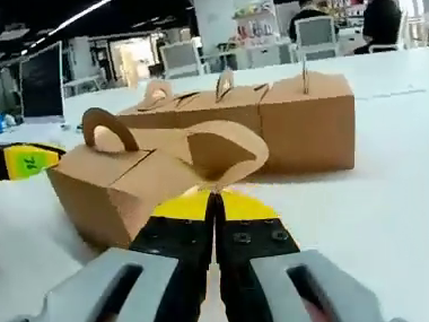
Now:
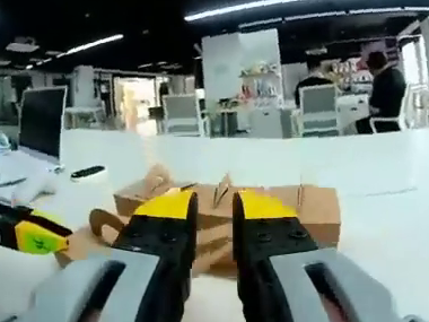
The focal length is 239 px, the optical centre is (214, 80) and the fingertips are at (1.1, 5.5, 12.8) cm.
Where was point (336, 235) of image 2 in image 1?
[352, 111]
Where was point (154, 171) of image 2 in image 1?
[154, 84]
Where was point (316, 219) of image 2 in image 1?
[326, 95]
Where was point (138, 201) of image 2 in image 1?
[141, 117]
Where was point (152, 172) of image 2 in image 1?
[153, 85]
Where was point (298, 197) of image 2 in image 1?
[304, 82]
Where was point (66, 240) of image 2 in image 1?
[58, 156]
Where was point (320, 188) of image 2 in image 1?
[326, 74]
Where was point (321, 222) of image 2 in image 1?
[333, 95]
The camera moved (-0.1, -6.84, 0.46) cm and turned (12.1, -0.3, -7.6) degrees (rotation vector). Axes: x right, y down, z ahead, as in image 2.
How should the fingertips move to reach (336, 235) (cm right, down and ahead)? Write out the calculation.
Match in image 1: (352, 111)
Lens distortion: too large to triangulate
Estimated depth: about 18.0 cm
Right of the camera: about 12.4 cm
Down from the camera: about 15.7 cm
From the fingertips = (right, down, depth) - fingertips = (12.4, 15.7, 18.0) - (1.1, 5.5, 12.8) = (11.3, 10.2, 5.2) cm
Between the fingers? no
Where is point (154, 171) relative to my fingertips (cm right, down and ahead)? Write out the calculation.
Match in image 1: (154, 84)
Lens distortion: too large to triangulate
Estimated depth: about 31.8 cm
Right of the camera: about -8.6 cm
Down from the camera: about 13.1 cm
From the fingertips = (right, down, depth) - fingertips = (-8.6, 13.1, 31.8) - (1.1, 5.5, 12.8) = (-9.7, 7.6, 19.0) cm
Between the fingers? no
